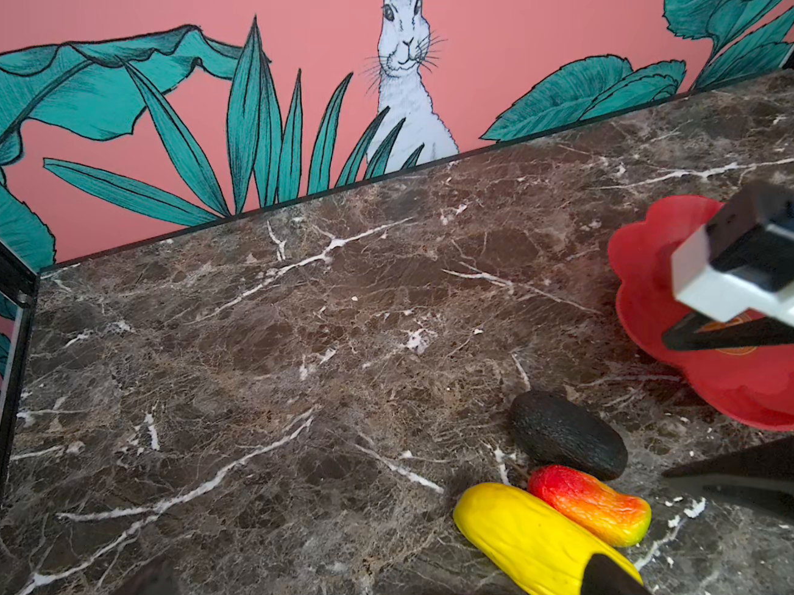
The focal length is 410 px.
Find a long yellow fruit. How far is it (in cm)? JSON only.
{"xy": [516, 528], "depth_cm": 27.9}
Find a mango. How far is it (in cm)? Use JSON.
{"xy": [613, 513], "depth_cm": 29.1}
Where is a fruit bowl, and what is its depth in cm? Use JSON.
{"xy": [747, 381], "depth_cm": 35.6}
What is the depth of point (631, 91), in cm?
60.0
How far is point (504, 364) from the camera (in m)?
0.405
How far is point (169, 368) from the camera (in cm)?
43.2
